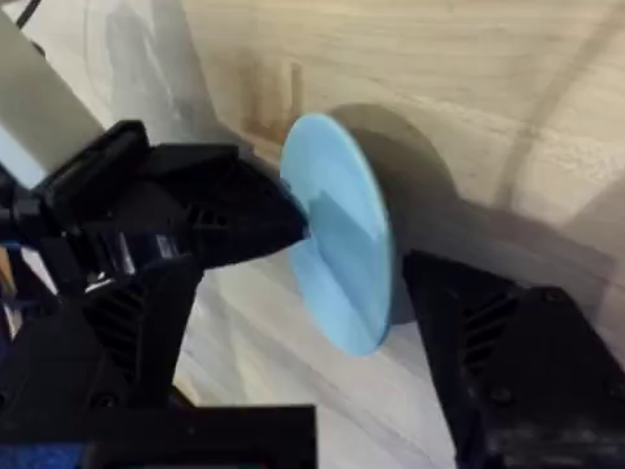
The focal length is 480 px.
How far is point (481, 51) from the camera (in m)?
0.177
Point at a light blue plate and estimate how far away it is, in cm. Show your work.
Location: (344, 258)
Opposite edges: (326, 116), (353, 353)
Size in the image = √((353 - 326)² + (353 - 116)²) = 239 px
Actual size ≈ 10.9 cm
Depth = focal length × actual size / size in the image = 480 × 10.9 / 239 = 21.9 cm
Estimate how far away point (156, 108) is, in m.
0.351
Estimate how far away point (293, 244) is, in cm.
27.4
